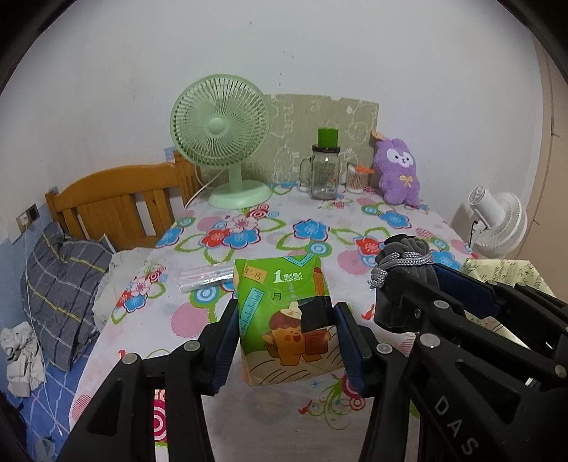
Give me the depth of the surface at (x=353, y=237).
41.7 cm.
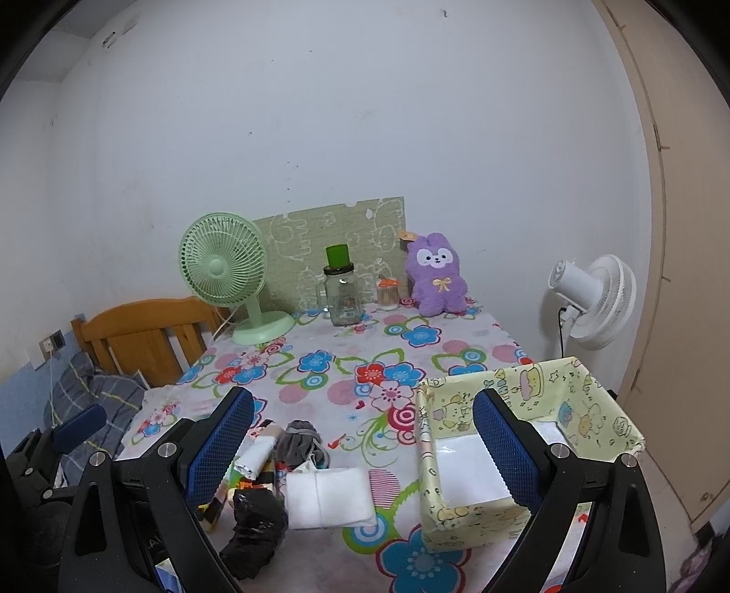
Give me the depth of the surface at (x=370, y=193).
69.5 cm.
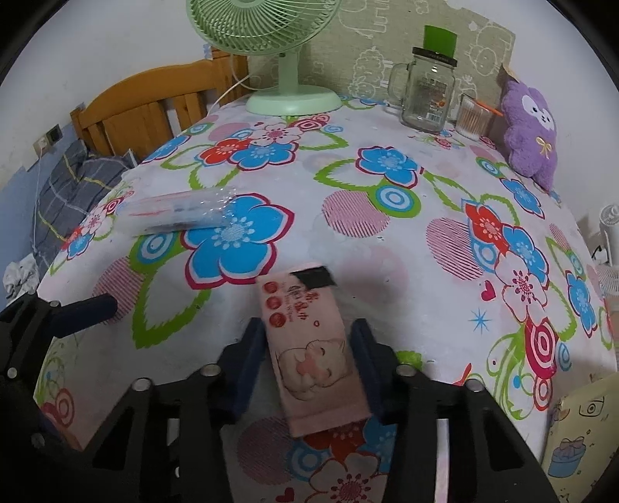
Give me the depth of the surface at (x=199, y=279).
14.5 cm.
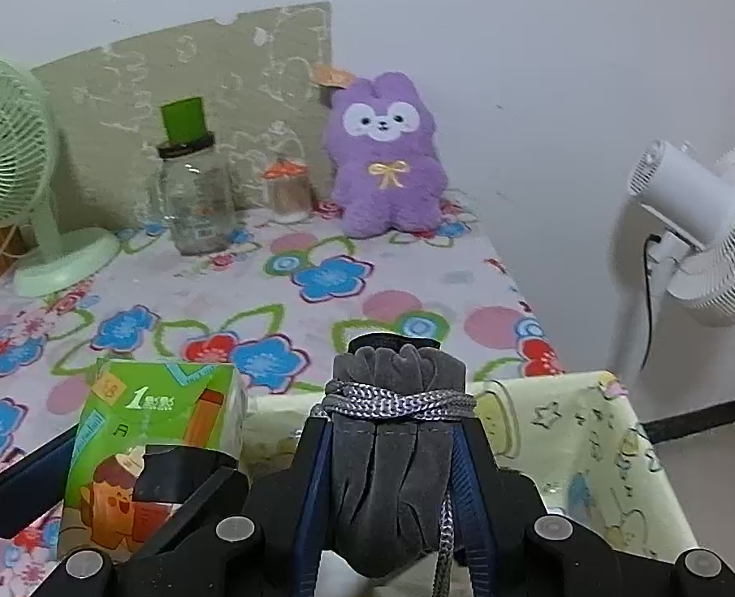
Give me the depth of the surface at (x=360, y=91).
60.7 cm.
